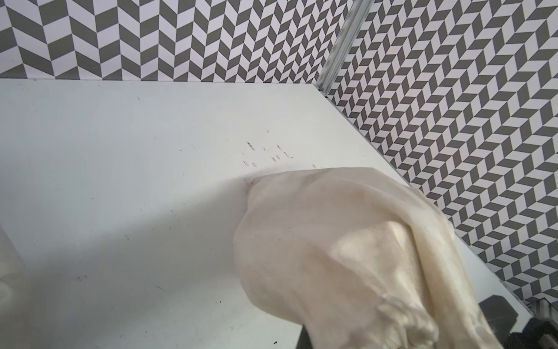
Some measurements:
* **sensor-to-point x=184, y=146 distance:** 35.8cm
* **extra camera distance point x=95, y=76 compared to point x=46, y=193:** 11.9cm
* **camera range to point x=534, y=6:** 39.3cm
* **point x=170, y=156 observed depth:** 33.7cm
